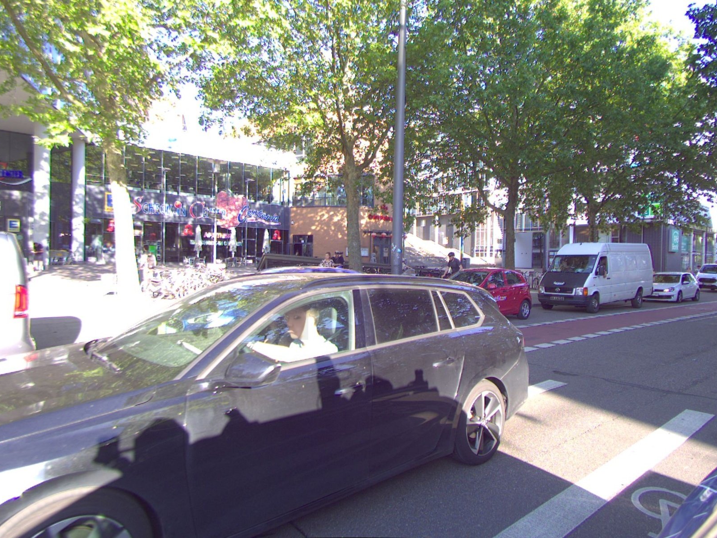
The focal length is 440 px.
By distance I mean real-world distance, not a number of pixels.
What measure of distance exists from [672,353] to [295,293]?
7.94 m

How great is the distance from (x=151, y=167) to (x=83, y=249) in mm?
15477

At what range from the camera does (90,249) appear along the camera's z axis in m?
35.5

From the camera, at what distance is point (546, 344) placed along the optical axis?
28.5 ft

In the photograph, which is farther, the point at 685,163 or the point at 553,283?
the point at 685,163

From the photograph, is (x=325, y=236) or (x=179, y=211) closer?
(x=179, y=211)

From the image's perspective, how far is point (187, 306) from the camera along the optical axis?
9.52 feet

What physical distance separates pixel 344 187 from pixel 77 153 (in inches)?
1037

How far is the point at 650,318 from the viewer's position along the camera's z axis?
43.8ft

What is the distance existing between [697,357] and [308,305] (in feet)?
25.0

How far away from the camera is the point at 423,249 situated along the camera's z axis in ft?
227

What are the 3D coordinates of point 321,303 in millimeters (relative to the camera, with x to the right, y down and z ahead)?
(-238, 215, 2889)

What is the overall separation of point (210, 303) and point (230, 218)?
4160cm

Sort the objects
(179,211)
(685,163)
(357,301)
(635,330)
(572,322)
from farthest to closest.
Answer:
1. (179,211)
2. (685,163)
3. (572,322)
4. (635,330)
5. (357,301)

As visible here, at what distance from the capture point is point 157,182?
39741 millimetres

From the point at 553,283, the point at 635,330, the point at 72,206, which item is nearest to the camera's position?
the point at 635,330

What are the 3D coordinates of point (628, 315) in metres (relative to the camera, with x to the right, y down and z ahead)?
(8.45, 1.40, 14.06)

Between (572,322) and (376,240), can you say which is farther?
(376,240)

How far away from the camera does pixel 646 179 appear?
3056cm

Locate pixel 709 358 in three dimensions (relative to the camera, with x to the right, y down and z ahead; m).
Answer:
(5.78, 1.42, 7.41)

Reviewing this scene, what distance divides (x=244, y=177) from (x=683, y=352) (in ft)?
160

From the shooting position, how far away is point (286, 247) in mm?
46987

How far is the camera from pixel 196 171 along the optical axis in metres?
48.4
